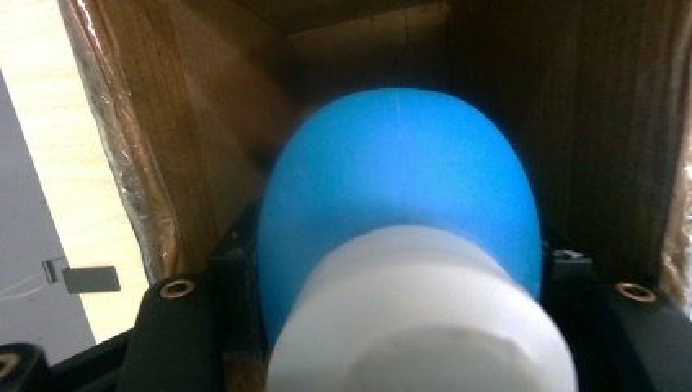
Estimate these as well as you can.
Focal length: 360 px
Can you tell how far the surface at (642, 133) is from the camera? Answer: 0.065 meters
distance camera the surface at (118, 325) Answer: 0.293 meters
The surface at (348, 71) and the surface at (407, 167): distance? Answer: 0.149 meters
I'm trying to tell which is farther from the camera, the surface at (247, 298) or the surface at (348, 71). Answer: the surface at (348, 71)
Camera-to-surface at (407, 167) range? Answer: 0.078 meters
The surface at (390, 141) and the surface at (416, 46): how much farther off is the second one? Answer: 0.124 meters
